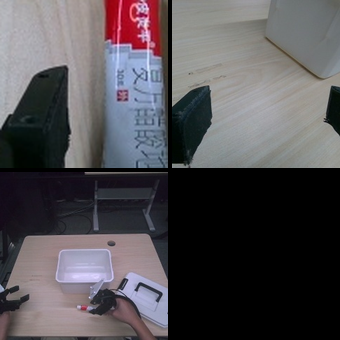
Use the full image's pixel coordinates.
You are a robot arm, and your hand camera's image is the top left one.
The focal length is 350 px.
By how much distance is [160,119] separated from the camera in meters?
0.114

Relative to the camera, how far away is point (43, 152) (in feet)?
0.235

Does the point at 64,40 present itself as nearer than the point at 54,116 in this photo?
No

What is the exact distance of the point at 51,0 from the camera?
144mm

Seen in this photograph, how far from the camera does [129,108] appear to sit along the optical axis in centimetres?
11.5

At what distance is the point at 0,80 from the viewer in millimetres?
139

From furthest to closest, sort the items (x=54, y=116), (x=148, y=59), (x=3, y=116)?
(x=3, y=116) → (x=148, y=59) → (x=54, y=116)

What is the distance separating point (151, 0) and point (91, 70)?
0.119 ft

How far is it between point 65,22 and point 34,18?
13 millimetres

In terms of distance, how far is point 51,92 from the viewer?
0.085 meters

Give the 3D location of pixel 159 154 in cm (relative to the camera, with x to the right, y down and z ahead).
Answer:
(2.5, 2.3, 11.3)

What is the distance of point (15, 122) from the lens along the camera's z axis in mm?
72

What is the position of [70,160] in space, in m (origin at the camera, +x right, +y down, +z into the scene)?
(-0.005, 0.028, 0.130)

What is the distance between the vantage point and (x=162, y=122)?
0.114 m

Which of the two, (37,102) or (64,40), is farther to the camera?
(64,40)

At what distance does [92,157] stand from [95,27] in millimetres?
51

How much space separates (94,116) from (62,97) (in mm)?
43
